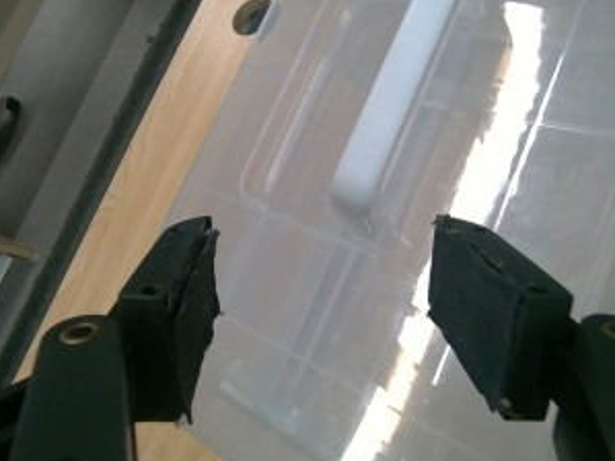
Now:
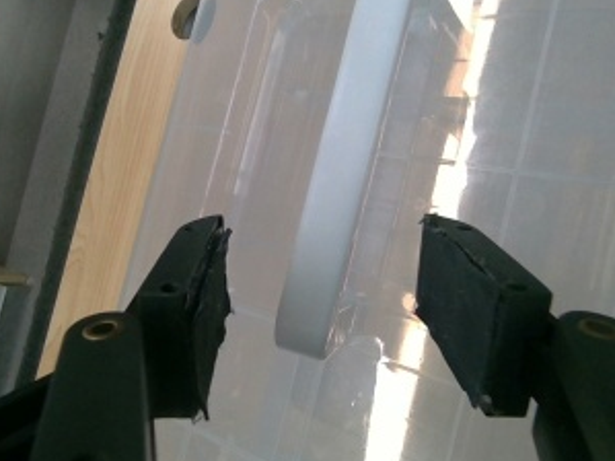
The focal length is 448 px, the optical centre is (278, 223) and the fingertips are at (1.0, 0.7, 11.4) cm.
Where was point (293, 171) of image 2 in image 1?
[325, 164]
